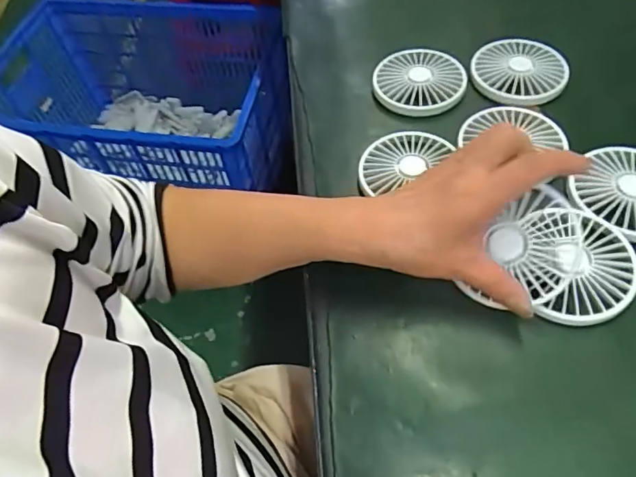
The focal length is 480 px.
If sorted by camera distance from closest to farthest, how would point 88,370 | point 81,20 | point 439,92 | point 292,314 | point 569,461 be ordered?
1. point 88,370
2. point 569,461
3. point 439,92
4. point 292,314
5. point 81,20

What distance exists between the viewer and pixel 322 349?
0.336m

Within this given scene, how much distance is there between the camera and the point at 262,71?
1175mm

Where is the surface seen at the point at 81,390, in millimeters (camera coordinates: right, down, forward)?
(-101, 65, 206)

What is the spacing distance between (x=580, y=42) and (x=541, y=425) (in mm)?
491

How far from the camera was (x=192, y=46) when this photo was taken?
1190 mm

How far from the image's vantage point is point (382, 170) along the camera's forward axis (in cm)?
41.3

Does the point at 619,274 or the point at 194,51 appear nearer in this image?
the point at 619,274

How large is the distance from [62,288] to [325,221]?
0.164 meters

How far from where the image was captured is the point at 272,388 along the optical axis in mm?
503

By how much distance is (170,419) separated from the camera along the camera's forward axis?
24.2 centimetres

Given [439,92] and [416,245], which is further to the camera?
[439,92]

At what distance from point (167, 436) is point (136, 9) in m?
1.132

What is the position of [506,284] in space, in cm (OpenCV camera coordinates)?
(12.0, 3.0, 30.9)

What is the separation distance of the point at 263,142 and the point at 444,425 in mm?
1009

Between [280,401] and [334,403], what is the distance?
193 mm

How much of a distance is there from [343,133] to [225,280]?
0.173 meters

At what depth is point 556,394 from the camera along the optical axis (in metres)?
0.308

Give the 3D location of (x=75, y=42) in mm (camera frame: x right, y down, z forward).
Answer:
(-617, -497, 1230)

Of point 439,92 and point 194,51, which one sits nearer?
point 439,92

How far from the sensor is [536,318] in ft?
1.084

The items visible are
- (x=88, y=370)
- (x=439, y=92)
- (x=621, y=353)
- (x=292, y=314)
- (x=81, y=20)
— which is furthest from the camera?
(x=81, y=20)

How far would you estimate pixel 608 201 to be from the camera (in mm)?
370
